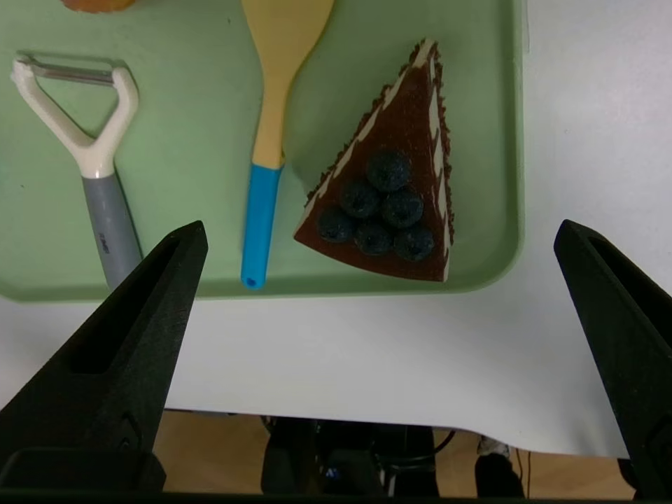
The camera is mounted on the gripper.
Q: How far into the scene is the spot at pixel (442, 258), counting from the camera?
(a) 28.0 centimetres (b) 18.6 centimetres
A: (b)
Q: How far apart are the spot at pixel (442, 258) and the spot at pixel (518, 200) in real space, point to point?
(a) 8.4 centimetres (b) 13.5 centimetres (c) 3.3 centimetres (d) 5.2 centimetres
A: (d)
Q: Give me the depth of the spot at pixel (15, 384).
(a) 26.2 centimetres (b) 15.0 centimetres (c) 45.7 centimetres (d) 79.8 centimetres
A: (c)
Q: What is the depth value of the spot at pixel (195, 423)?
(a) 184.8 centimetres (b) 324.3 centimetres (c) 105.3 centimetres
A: (a)
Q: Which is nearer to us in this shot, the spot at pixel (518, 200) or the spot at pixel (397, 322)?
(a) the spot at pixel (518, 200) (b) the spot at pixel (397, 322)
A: (a)
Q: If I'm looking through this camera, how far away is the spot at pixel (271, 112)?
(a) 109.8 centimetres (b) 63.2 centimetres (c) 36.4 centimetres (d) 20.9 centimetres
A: (d)
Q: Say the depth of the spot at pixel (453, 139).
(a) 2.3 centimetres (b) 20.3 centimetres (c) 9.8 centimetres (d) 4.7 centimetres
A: (b)
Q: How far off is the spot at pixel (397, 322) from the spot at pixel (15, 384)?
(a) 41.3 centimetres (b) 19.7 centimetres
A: (a)
